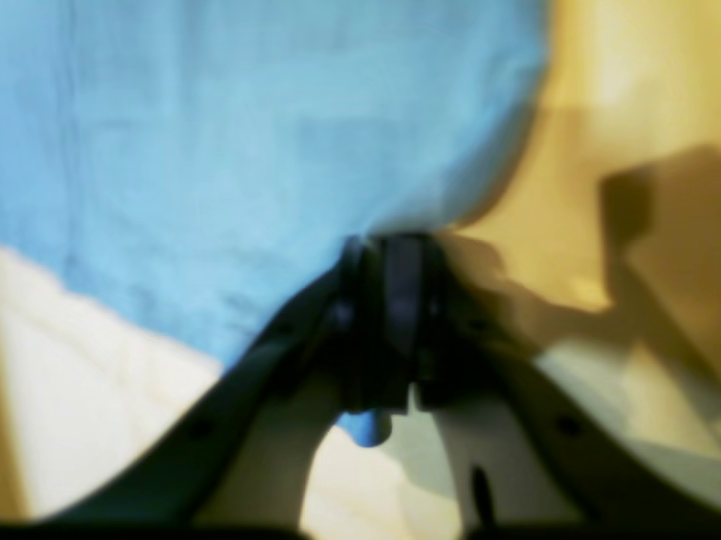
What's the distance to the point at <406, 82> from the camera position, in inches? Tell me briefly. The z-distance from the camera to the point at <406, 82> is 4.2in.
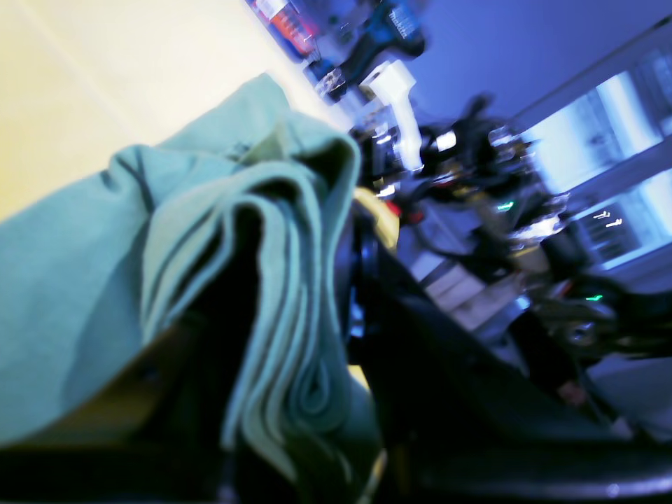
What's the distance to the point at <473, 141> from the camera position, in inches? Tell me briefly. The z-distance from the camera to the point at <473, 141> is 14.7in.
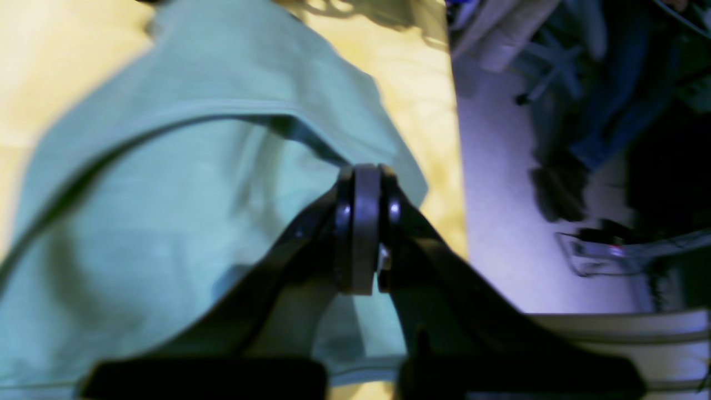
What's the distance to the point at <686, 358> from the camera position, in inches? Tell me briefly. The z-distance from the camera to the point at <686, 358> is 7.0in.
